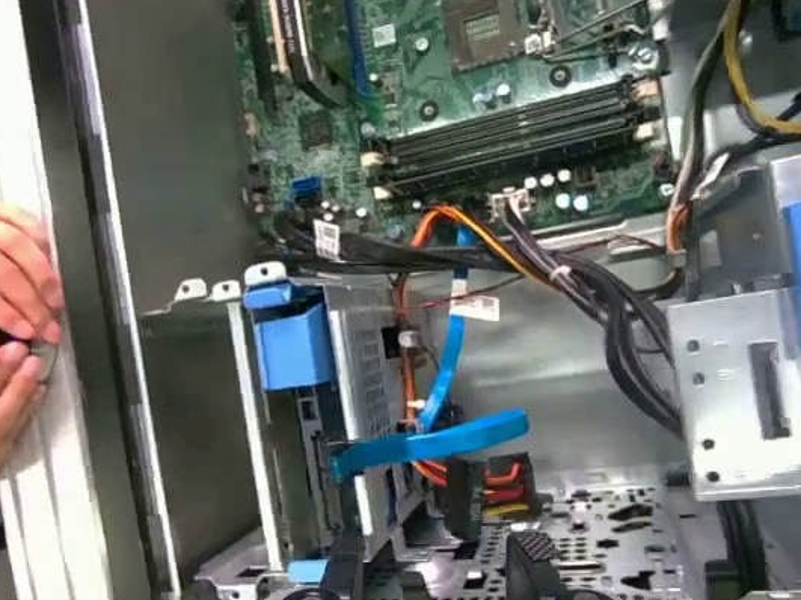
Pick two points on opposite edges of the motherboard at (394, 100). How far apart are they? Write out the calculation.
Real span ≈ 24.9 cm
Opposite edges: (243, 100), (661, 100)
Span in the image = 661 - 243 = 418 px
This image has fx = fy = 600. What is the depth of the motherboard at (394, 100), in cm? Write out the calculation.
Depth = focal length · real span / span in the image = 600 · 24.9 / 418 = 35.7 cm
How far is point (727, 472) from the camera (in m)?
0.184
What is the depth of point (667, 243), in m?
0.310
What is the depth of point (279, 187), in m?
0.375
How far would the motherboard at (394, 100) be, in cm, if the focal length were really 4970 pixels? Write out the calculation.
Depth = focal length · real span / span in the image = 4970 · 24.9 / 418 = 296.1 cm
